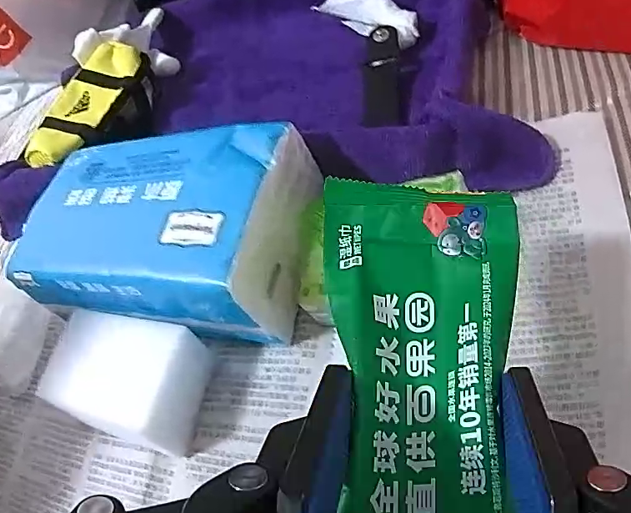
Give me the depth of the tissue pack seen at 159,233. Use cm. Round it.
Answer:
About 20 centimeters.
Tell me how far into the scene the newspaper seen at 583,267 sits, measured from the camera. Use cm. Round it.
Answer:
Roughly 19 centimeters.
What's the length of the vector from the green wet-wipe packet seen at 425,393 to the tissue pack seen at 159,233 (cm)? Round it.
Answer:
I get 13 centimeters.
What's the additional depth of the towel seen at 292,74 compared with the green wet-wipe packet seen at 425,393 (cm)? Round it.
Answer:
23 centimeters farther.
Straight-line distance, the spot at pixel 2,236 to the towel seen at 292,74 (cm)? Round it.
Answer:
Estimated: 28 centimeters.
